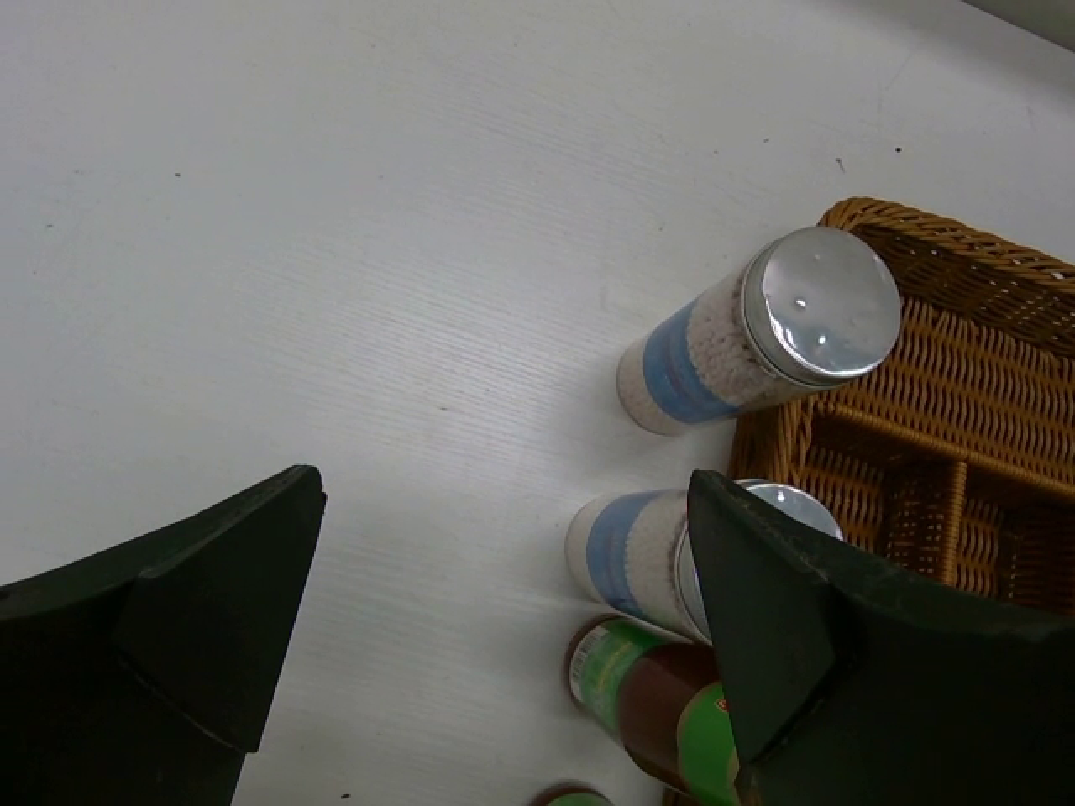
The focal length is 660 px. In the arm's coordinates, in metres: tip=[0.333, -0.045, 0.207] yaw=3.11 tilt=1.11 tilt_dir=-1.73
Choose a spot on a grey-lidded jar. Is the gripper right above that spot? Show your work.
Grey-lidded jar: at (797, 326)
Going straight down, the gripper lands at: (421, 521)
Gap right in the image ~ 0.112 m
Gap up in the image ~ 0.062 m
Image right, in the arm's axes = (cos(yaw), sin(yaw)) = (cos(3.11), sin(3.11)) = (-1.000, 0.032)
Image up, in the arm's axes = (-sin(yaw), cos(yaw)) = (-0.032, -1.000)
Move = gap right * image right + gap up * image up = 0.112 * (-1.000, 0.032) + 0.062 * (-0.032, -1.000) = (-0.114, -0.058) m
Goal = tip + move = (0.333, -0.045) + (-0.114, -0.058) = (0.219, -0.103) m
Distance to move = sqrt((-0.114)**2 + (-0.058)**2) = 0.128 m
Lined up (within 0.02 m)? 0.128 >= 0.02, so no
